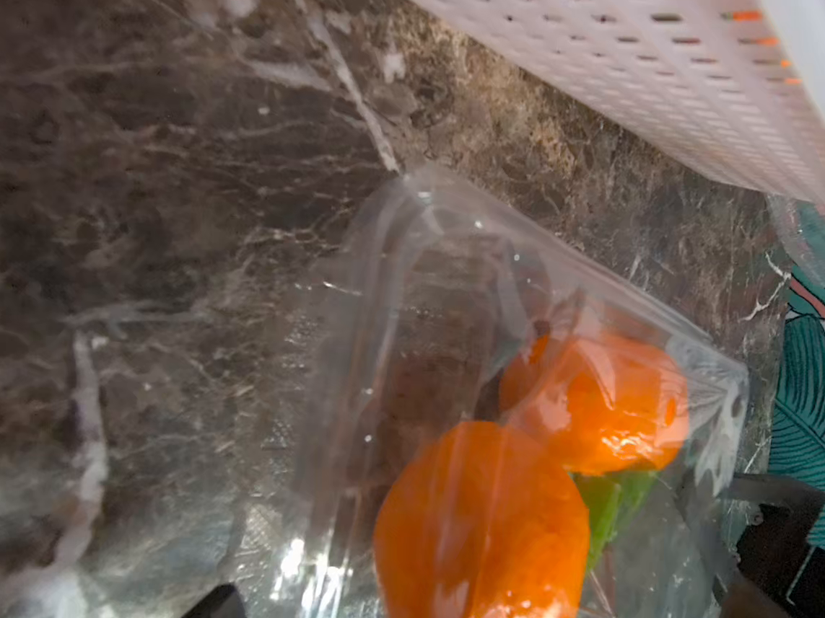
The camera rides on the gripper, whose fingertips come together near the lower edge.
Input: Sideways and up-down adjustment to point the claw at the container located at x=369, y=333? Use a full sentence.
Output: To center the container located at x=369, y=333 on the tool axis, the gripper moves 0.032m to the left and 0.023m up.
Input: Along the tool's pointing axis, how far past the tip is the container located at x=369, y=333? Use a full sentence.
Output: The forward offset of the container located at x=369, y=333 from the gripper's fingertips along the approach axis is 0.066m.
